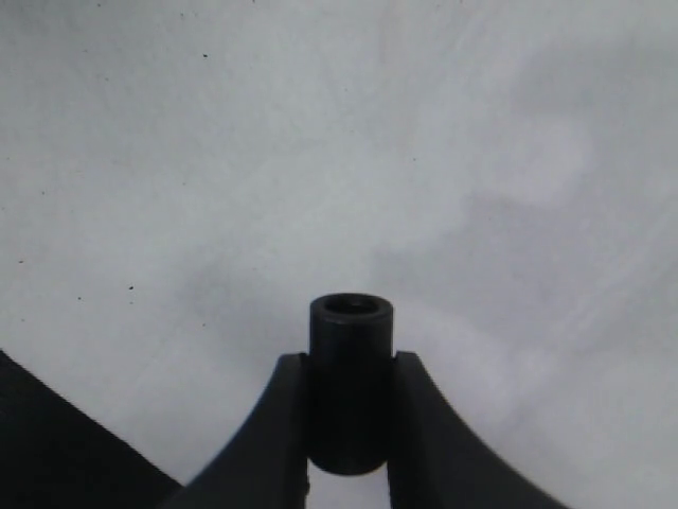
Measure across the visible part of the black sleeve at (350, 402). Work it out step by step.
Real size ≈ 3.9 cm
Endpoints: (350, 293), (350, 475)
Size in the image = 475 - 293 = 182 px
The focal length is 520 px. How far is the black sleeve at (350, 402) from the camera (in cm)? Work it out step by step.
Depth = focal length * real size / size in the image = 520 * 3.9 / 182 = 11.1 cm
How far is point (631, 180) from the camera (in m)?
0.230
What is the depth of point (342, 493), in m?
0.251
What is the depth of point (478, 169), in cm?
22.8
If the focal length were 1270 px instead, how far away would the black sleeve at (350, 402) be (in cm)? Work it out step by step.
Depth = focal length * real size / size in the image = 1270 * 3.9 / 182 = 27.2 cm
